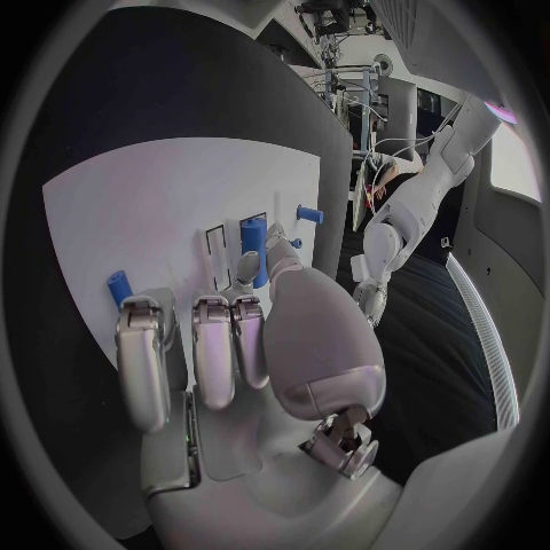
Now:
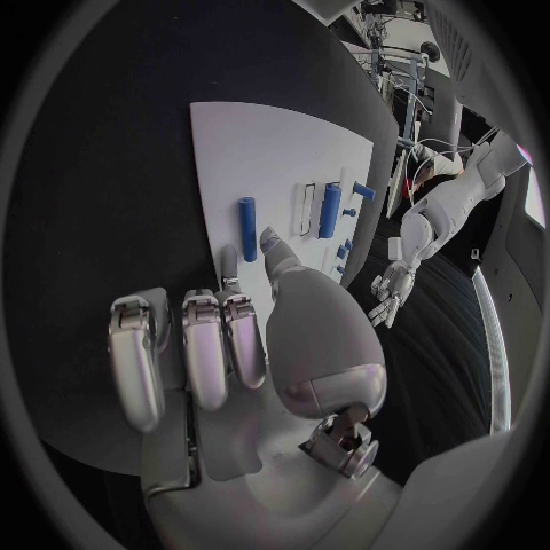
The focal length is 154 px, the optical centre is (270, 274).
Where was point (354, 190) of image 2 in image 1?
[299, 216]
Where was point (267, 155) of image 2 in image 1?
[145, 208]
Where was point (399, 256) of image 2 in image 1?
[365, 275]
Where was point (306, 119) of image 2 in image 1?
[203, 145]
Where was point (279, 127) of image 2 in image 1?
[157, 168]
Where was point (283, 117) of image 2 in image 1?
[163, 153]
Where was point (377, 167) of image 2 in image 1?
[330, 184]
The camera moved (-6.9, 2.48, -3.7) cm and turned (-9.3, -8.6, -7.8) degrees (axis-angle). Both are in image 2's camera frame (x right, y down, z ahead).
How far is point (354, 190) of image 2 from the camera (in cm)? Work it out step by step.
Same point in image 1: (299, 216)
Lens distortion: too large to triangulate
Estimated depth ≈ 26.2 cm
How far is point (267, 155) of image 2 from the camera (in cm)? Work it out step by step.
Same point in image 1: (145, 208)
Lens distortion: too large to triangulate
Estimated depth ≈ 12.8 cm
